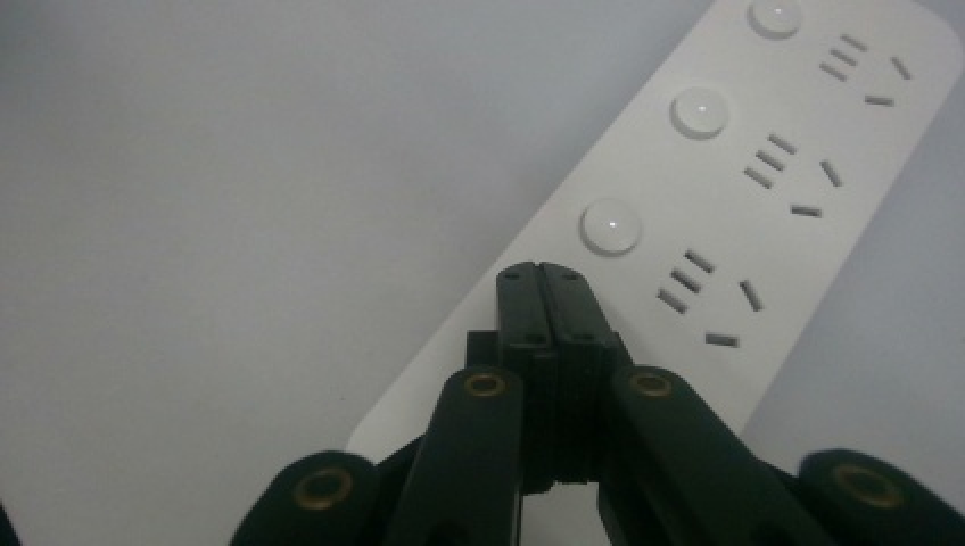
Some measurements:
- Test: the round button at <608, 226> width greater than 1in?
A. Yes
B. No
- B.
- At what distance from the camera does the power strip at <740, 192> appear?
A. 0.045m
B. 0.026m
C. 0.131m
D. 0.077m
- C.
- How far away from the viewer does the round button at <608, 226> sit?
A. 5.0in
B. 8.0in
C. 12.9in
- A.
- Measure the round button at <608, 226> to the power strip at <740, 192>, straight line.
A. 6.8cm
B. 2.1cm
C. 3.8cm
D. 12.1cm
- C.
